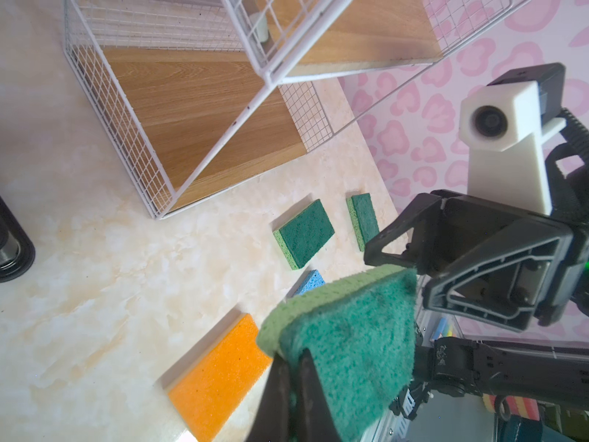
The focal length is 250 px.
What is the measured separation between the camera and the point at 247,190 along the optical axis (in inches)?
15.20

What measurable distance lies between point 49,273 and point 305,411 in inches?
10.97

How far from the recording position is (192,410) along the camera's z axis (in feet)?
0.848

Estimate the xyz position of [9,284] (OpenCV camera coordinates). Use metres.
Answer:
(-0.243, 0.051, 0.207)

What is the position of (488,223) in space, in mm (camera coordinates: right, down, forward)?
(136, 1, 175)

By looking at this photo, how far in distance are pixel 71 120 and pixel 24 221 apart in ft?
0.356

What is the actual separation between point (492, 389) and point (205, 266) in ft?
1.564

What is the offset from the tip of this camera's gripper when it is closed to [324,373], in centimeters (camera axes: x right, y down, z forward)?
(1.3, 0.3, 0.0)

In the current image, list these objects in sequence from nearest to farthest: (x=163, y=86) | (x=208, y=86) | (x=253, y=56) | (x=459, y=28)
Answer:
1. (x=253, y=56)
2. (x=163, y=86)
3. (x=208, y=86)
4. (x=459, y=28)

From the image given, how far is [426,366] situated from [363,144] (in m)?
0.489

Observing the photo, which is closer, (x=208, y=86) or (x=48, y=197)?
(x=48, y=197)

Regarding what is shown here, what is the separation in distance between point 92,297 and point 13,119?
17.4 centimetres

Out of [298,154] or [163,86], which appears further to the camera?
[298,154]

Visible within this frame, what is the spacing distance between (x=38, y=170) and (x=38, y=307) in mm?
119

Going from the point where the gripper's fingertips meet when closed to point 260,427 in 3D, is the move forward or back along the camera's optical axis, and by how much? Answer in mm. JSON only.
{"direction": "back", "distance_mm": 34}

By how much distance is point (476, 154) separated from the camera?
0.584 ft

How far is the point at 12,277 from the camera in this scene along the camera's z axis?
206 mm

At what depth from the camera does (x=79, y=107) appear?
0.266 m

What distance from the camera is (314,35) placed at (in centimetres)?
9.6

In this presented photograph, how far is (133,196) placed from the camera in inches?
11.09

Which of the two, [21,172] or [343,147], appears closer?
[21,172]

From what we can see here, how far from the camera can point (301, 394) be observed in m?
0.070

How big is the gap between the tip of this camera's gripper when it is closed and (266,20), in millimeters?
135

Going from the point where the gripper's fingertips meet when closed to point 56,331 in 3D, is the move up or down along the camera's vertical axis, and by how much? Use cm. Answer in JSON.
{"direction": "down", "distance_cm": 4.2}

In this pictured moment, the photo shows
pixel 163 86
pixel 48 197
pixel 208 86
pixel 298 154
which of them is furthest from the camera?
pixel 298 154

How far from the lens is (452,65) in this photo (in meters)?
0.546

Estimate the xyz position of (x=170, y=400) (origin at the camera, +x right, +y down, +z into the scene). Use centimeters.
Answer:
(-12.6, 17.0, 24.9)
